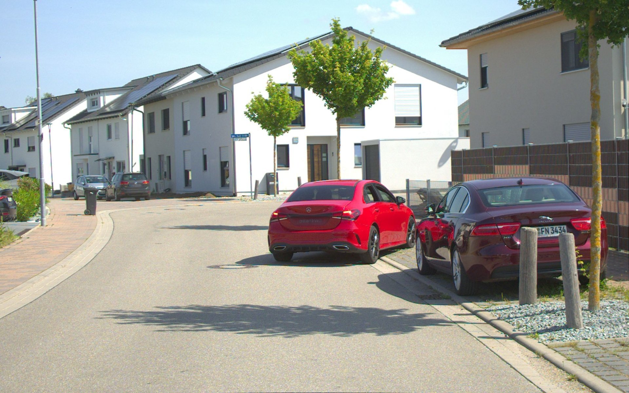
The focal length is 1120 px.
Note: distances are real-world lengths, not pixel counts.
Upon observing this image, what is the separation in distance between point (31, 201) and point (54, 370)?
2497cm

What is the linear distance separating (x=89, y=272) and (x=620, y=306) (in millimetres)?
8863

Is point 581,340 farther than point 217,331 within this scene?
No

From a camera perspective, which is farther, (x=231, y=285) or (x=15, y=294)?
(x=231, y=285)

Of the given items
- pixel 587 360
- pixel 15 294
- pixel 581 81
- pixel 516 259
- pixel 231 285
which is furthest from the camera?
pixel 581 81

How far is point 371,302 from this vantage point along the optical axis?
13.6 metres

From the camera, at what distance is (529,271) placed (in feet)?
39.7

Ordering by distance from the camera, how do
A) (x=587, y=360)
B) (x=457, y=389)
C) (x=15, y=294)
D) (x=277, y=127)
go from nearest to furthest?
(x=457, y=389)
(x=587, y=360)
(x=15, y=294)
(x=277, y=127)

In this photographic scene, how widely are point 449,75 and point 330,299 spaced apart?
4800 centimetres

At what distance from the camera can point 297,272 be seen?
17.5 meters

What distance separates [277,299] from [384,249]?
559 centimetres

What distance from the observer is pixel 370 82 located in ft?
95.7

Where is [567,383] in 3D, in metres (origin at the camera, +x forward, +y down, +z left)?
(8.36, 1.41, -1.90)

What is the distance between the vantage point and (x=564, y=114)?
34.1 m

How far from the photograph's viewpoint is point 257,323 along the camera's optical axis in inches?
460

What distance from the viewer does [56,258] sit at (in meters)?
19.5

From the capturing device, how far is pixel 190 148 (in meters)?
66.3

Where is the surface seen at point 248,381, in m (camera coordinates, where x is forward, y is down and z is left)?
(8.37, 1.40, 0.47)

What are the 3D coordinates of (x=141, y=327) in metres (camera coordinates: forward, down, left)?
(11.33, 1.36, 1.73)

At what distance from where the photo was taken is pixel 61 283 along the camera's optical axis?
1584 cm

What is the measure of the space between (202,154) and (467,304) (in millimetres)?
51356

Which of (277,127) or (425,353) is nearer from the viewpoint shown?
(425,353)

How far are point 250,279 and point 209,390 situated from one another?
8484 millimetres
